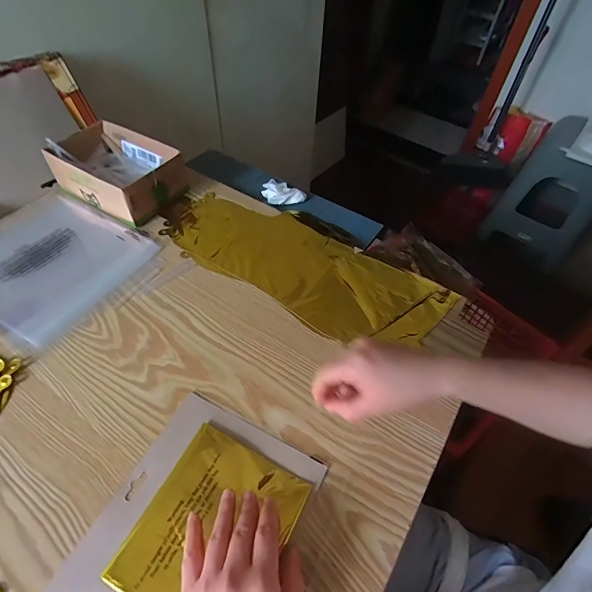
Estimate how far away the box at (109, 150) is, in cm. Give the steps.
Opposite edges: (60, 141), (175, 198)
Real span ≈ 21.4 cm
Span in pixels = √((175 − 60)² + (198 − 141)²) = 128 px
Focal length ≈ 360 px
Distance from the camera = focal length × real span / span in pixels = 360 × 21.4 / 128 = 60.2 cm
